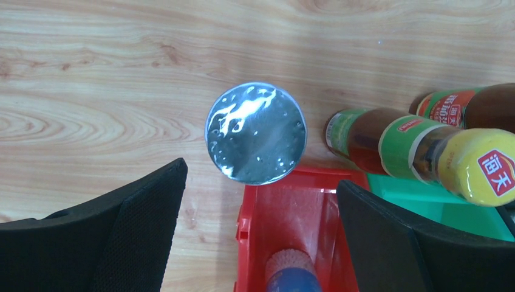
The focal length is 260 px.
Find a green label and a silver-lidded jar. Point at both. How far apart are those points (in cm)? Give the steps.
Green label: at (408, 129), depth ≈ 14.9 cm
Silver-lidded jar: at (254, 134), depth ≈ 14.2 cm
Gap in the image plane ≈ 8.8 cm
Depth gap = 14.9 - 14.2 = 0.7 cm
Distance = sqrt(gap in the image plane^2 + depth gap^2) = sqrt(8.8^2 + 0.7^2) = 8.8 cm
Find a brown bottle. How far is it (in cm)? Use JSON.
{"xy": [476, 107], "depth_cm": 20.1}
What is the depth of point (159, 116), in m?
0.29
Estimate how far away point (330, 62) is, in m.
0.28
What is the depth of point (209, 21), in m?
0.28
